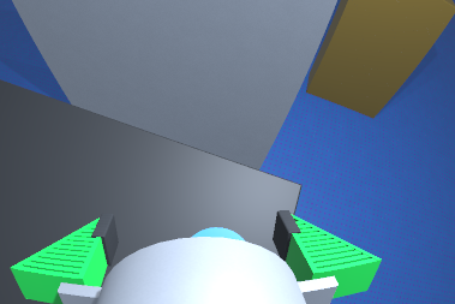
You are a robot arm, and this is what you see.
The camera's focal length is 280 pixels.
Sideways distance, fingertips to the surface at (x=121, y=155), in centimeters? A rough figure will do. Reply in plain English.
In the left-right direction, the surface at (x=121, y=155) is displaced from the claw by 8 centimeters left.
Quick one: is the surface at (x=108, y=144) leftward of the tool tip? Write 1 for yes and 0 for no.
1
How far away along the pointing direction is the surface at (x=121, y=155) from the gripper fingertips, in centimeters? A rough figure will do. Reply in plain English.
The forward distance from the fingertips along the approach axis to the surface at (x=121, y=155) is 17 centimeters.
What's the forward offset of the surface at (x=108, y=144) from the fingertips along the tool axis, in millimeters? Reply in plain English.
Along the gripper's pointing direction, the surface at (x=108, y=144) lies ahead of the fingertips by 179 millimeters.
